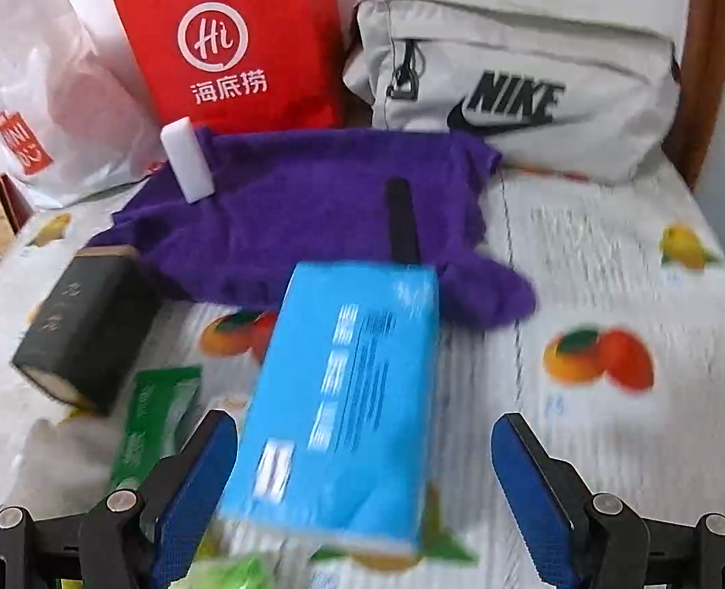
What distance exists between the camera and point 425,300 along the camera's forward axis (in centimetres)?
22.6

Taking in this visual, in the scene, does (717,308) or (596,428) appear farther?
(717,308)

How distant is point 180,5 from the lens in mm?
339

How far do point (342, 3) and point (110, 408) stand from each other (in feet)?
1.655

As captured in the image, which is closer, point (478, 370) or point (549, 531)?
point (549, 531)

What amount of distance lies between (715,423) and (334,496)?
251mm

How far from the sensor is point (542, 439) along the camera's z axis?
8.60 inches

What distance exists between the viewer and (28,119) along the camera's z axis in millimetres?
347

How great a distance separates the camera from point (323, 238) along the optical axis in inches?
13.80

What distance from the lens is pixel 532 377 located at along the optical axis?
24.6cm

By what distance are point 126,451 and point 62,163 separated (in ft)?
1.294

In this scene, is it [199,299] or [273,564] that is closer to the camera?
[273,564]

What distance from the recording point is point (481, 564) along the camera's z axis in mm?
177

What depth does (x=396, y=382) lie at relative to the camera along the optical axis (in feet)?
0.633

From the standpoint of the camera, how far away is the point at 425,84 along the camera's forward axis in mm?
365

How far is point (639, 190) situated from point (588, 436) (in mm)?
291

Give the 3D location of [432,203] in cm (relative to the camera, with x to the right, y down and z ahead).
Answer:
(6.1, -7.9, 35.7)

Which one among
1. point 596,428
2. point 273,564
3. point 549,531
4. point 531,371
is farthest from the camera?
point 531,371

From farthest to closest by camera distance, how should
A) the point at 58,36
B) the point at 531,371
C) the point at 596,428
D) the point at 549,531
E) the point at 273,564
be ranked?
the point at 58,36
the point at 531,371
the point at 596,428
the point at 273,564
the point at 549,531

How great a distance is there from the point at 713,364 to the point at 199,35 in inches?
22.26

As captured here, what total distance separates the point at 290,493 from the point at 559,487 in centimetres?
12.4

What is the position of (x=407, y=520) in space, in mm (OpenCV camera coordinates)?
(19, 93, 155)

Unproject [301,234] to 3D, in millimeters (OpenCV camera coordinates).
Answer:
(-53, -51, 357)
